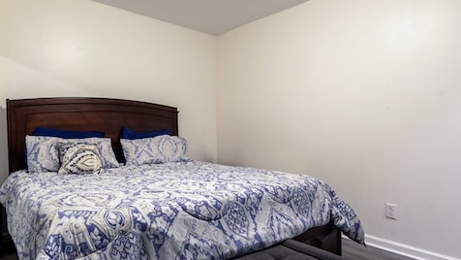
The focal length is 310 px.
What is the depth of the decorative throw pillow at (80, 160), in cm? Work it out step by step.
Edges: (60, 159), (101, 159)
Real span ≈ 33.8 cm
Span in the image = 101 − 60 = 41 px
Depth = focal length × real span ÷ span in the image = 310 × 33.8 ÷ 41 = 255.6 cm
